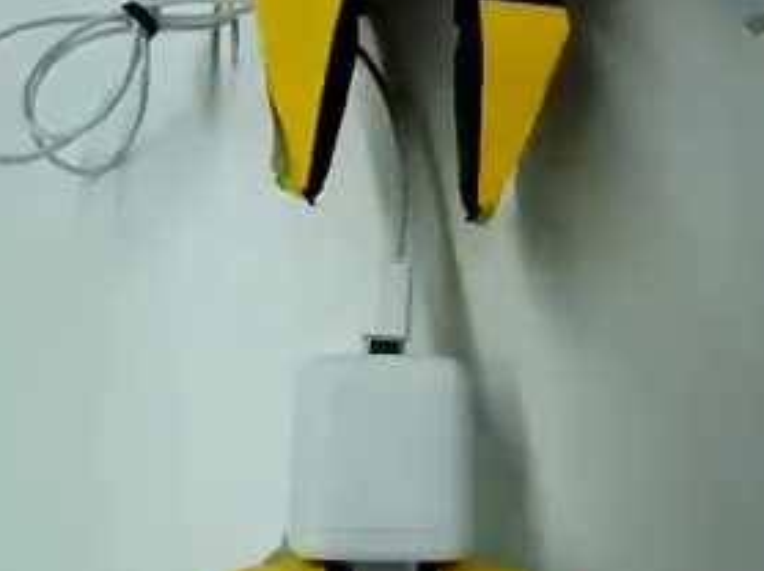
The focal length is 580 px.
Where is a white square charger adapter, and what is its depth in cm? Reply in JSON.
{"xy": [383, 418], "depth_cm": 10.1}
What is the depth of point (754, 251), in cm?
13.9
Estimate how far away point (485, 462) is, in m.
0.134
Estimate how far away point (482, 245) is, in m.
0.157
